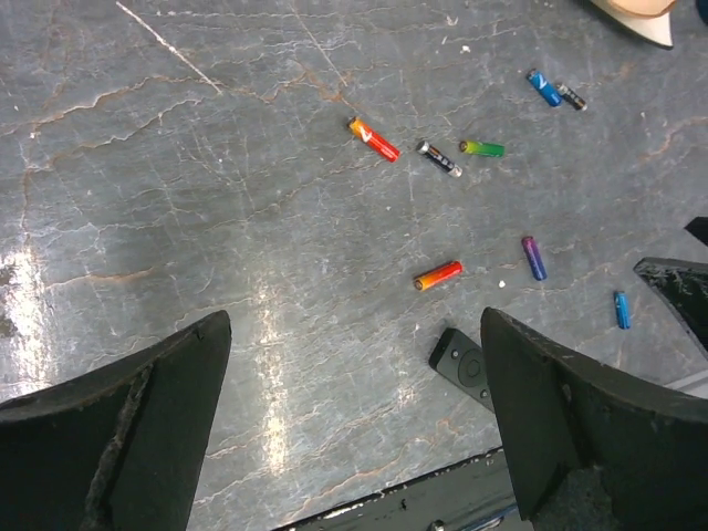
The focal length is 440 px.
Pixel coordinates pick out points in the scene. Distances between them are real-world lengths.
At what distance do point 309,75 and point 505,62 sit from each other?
191mm

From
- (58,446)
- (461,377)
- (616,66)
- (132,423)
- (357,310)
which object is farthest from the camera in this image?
(616,66)

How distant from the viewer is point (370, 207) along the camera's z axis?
0.32m

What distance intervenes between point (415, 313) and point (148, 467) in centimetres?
26.7

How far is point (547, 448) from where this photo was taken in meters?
0.10

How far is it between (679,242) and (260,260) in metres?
0.53

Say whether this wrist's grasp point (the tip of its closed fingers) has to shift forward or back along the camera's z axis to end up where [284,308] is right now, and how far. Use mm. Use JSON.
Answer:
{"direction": "forward", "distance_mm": 142}

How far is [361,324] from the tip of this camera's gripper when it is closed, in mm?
173

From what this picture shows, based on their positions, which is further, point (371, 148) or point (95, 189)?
point (371, 148)

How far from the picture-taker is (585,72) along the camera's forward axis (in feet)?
1.43

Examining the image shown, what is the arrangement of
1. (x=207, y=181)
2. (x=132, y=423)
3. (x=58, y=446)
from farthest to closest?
(x=207, y=181) > (x=132, y=423) > (x=58, y=446)

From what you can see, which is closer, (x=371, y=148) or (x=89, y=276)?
(x=89, y=276)

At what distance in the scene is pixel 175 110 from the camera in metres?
0.25

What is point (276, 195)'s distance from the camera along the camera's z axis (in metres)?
0.28

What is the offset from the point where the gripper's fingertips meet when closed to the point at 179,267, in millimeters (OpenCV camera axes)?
(-106, -19, 109)

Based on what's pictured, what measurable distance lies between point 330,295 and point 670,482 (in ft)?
0.84

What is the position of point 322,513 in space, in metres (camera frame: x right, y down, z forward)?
(-0.028, 0.179, 0.311)

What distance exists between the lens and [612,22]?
0.45 m

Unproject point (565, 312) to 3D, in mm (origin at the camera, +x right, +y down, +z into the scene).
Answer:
(206, 46, 434)

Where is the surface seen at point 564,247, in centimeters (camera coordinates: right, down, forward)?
(20.3, -1.9, 42.9)

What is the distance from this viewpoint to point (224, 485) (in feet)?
0.90

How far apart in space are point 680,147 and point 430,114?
0.39 metres

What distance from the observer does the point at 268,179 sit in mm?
282

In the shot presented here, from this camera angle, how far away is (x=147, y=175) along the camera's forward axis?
0.813 feet

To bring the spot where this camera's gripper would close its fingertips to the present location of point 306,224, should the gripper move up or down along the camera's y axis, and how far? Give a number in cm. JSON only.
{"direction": "up", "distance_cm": 4.8}

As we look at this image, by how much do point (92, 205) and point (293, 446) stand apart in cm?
19.7
